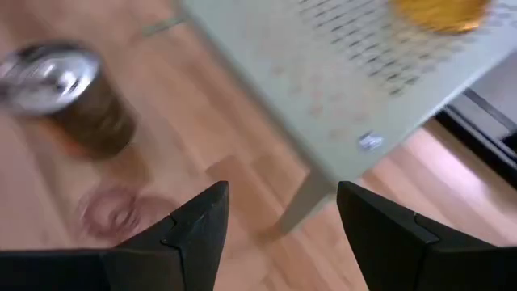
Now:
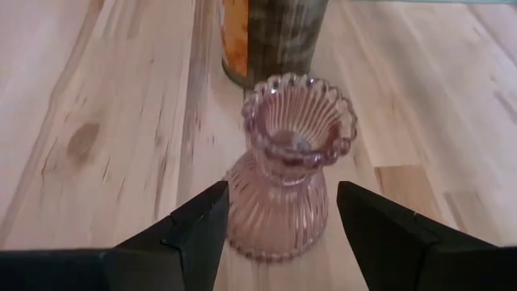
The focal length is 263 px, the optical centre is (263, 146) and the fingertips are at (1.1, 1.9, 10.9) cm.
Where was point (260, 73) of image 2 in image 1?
[96, 147]
